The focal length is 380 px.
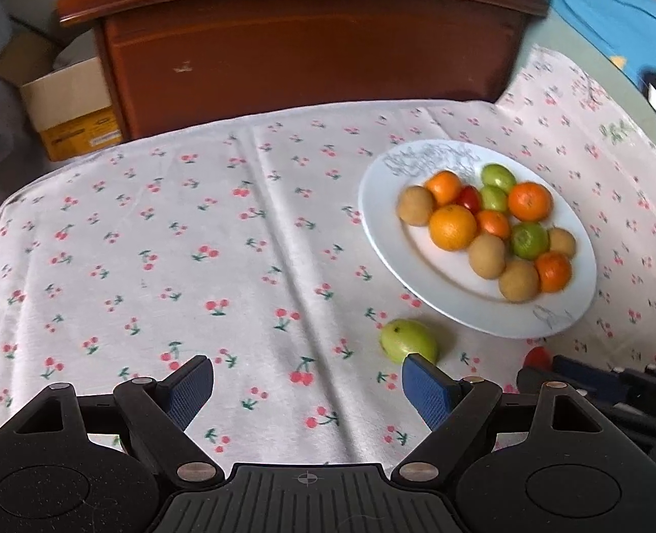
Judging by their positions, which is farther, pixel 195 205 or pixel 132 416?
pixel 195 205

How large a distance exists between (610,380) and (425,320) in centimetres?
12.3

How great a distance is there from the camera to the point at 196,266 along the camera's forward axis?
0.804 ft

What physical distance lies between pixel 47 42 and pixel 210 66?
46.6cm

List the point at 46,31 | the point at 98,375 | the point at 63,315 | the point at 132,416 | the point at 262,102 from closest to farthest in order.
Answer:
the point at 132,416 → the point at 98,375 → the point at 63,315 → the point at 262,102 → the point at 46,31

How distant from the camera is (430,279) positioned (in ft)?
0.785

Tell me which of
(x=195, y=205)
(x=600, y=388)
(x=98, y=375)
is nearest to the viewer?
(x=600, y=388)

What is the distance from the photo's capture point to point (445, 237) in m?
0.247

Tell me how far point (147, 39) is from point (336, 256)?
0.241 metres

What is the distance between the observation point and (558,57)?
32.2cm

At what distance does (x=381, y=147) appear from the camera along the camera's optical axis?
339mm

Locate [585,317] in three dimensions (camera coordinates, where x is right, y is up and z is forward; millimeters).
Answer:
(200, -38, 243)

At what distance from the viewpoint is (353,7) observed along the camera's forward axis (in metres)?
0.285

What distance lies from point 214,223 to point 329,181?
9.8cm

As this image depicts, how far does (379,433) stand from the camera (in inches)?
7.42

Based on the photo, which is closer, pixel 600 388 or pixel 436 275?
pixel 600 388

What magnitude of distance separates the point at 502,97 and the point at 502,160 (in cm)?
13.6

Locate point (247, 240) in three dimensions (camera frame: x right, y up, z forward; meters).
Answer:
(-0.056, 0.018, 0.262)

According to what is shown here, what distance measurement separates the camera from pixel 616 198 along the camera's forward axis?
30.9cm

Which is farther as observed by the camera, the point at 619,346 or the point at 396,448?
the point at 619,346

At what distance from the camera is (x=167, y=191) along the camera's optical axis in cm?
28.6

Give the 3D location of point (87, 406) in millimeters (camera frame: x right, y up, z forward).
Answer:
(-61, -36, 78)

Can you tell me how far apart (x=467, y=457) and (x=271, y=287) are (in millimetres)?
185
